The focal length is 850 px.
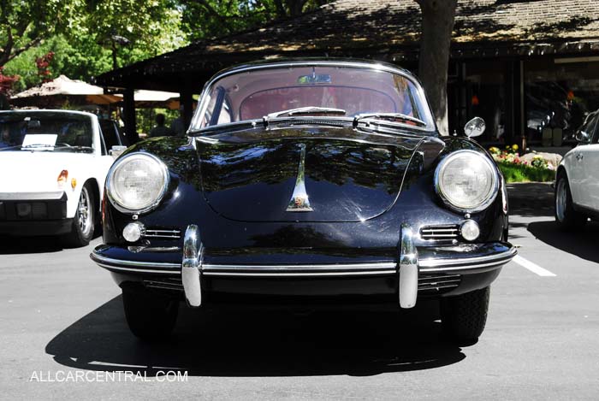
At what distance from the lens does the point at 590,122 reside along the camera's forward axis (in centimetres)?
899

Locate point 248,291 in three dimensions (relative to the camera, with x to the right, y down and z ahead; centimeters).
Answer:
(-23, 41, 384)

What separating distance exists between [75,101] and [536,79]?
53.7ft

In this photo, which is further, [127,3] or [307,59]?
[127,3]

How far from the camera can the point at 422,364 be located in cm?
421

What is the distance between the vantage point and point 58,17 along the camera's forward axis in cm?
2291

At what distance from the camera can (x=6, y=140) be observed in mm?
9211

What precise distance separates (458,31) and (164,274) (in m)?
18.3

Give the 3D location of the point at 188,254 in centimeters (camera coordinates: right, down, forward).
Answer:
(-50, 24, 383)

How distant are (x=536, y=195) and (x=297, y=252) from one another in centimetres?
1061

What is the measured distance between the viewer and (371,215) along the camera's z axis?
394cm

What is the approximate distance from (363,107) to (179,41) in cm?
2905

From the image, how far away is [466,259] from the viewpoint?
393cm

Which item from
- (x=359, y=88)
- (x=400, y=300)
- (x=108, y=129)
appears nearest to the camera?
(x=400, y=300)

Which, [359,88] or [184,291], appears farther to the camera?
[359,88]

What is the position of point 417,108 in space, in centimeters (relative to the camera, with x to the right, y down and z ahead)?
(74, -58, 535)

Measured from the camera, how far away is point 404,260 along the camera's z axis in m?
3.76

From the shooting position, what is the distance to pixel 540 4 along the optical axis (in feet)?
74.1

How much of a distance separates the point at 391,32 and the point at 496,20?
2763 millimetres

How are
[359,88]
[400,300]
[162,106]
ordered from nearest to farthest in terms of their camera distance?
[400,300] < [359,88] < [162,106]

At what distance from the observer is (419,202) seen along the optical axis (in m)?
4.00

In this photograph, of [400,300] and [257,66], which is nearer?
[400,300]

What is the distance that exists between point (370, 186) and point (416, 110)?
55.7 inches
